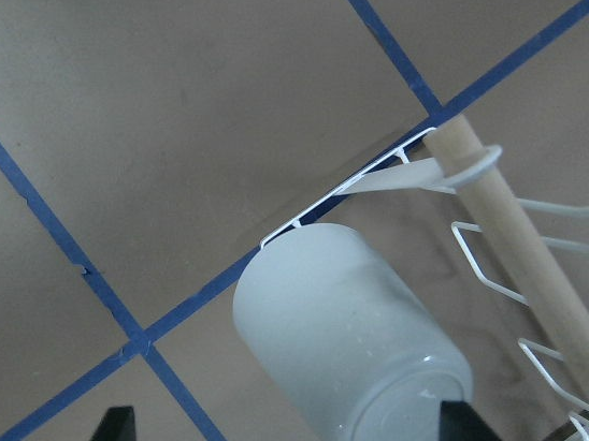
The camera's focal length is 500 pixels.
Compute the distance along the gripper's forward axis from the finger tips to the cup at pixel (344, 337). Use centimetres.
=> Estimated 1.5cm.
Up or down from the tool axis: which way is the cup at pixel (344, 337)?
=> The gripper should go up.
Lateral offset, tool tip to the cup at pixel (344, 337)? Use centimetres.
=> Best guess: 2.2cm right.
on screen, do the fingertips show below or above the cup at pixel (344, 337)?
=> In the camera image, the fingertips are below the cup at pixel (344, 337).
